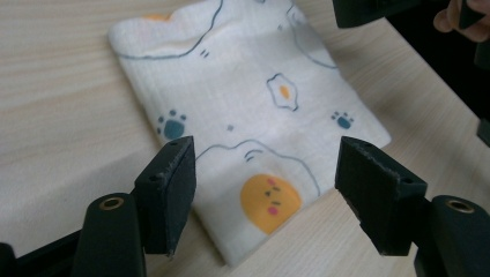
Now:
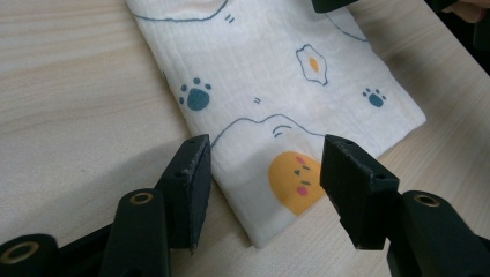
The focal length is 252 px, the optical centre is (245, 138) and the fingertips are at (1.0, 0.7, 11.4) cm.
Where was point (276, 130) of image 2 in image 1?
[248, 155]
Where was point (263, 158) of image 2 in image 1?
[235, 181]
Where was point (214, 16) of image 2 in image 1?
[190, 52]
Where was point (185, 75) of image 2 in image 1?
[162, 108]
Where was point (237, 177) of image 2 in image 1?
[210, 200]
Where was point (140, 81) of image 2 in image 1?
[121, 113]
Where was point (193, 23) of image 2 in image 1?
[170, 60]
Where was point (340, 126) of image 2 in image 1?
[308, 148]
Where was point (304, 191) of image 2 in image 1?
[274, 210]
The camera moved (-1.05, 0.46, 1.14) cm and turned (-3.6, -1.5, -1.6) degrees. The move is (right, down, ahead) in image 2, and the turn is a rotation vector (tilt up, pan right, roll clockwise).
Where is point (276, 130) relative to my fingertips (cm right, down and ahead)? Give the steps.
Same point in image 1: (248, 155)
Lens distortion: small
Without the rotation = (248, 155) rotated by (3.6, 1.5, 1.6) degrees = (254, 139)
Parallax in x = 254 - 276 = -22 px
Pixels from centre = 254 - 245 = 9 px
Depth = (focal length · move right - pixels from centre · move ahead) / parallax = (252 · (-1.05) - 9 · 1.14) / (-22) = (-264.6 - 10.26) / (-22) = -274.86 / (-22) = 12.5 cm
Right of the camera = (x - centre x) · depth / focal length = (276 - 245) · 12.5 / 252 = 1.5 cm
Down from the camera = (y - centre y) · depth / focal length = (130 - 138) · 12.5 / 252 = -0.4 cm
Offset = (right, down, depth) - fingertips = (1.5, -0.4, 12.5) - (1.0, 0.7, 11.4) = (0.5, -1.1, 1.1) cm
Between the fingers? maybe
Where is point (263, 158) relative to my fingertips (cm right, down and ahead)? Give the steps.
Same point in image 1: (235, 181)
Lens distortion: small
Without the rotation = (235, 181) rotated by (3.6, 1.5, 1.6) degrees = (241, 165)
Parallax in x = 241 - 263 = -22 px
Pixels from centre = 241 - 245 = -4 px
Depth = (focal length · move right - pixels from centre · move ahead) / parallax = (252 · (-1.05) - (-4) · 1.14) / (-22) = (-264.6 - (-4.56)) / (-22) = -260.04 / (-22) = 11.8 cm
Right of the camera = (x - centre x) · depth / focal length = (263 - 245) · 11.8 / 252 = 0.8 cm
Down from the camera = (y - centre y) · depth / focal length = (158 - 138) · 11.8 / 252 = 0.9 cm
Offset = (right, down, depth) - fingertips = (0.8, 0.9, 11.8) - (1.0, 0.7, 11.4) = (-0.2, 0.2, 0.4) cm
Between the fingers? yes
